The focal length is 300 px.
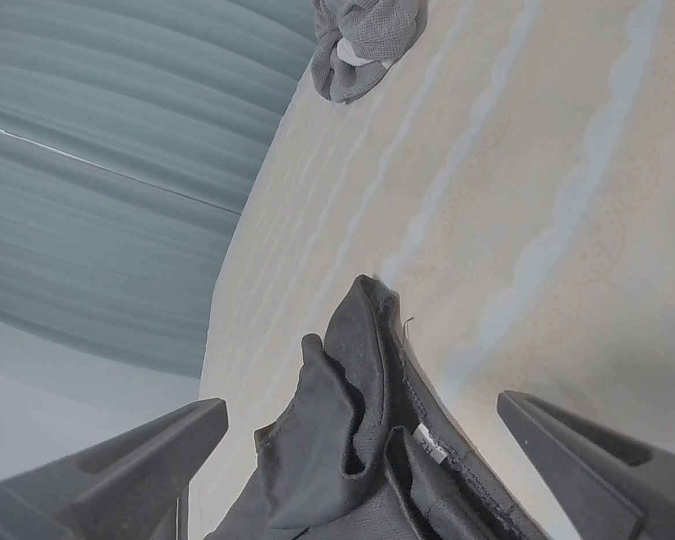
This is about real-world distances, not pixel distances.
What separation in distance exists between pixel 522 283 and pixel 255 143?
160.1cm

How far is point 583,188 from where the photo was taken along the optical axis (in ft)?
0.291

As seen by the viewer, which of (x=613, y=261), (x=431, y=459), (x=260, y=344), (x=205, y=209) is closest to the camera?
(x=613, y=261)

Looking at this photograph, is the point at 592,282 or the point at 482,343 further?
the point at 482,343

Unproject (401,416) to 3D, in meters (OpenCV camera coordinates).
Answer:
(0.031, 0.072, 0.136)

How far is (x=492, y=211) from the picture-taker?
0.127 m

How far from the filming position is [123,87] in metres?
1.175

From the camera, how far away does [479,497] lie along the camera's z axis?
0.091 meters

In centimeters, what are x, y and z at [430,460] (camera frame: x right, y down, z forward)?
(3.9, 8.2, 11.3)

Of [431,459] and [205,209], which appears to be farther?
[205,209]

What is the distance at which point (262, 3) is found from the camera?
3.601ft

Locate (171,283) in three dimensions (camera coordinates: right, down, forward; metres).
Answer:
(-1.113, 0.098, 1.875)

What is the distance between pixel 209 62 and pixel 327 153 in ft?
4.421

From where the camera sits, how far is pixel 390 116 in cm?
24.1

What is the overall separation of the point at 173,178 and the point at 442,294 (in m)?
1.734

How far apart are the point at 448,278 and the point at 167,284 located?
2109 mm

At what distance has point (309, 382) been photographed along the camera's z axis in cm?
20.9

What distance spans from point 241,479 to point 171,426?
38.2 centimetres

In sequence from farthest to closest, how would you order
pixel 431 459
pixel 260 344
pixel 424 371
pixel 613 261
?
pixel 260 344 > pixel 424 371 > pixel 431 459 > pixel 613 261

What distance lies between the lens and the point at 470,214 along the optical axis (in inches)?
5.47

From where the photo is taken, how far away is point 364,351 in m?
0.168

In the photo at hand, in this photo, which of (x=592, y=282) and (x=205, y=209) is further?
(x=205, y=209)

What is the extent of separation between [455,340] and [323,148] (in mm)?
339
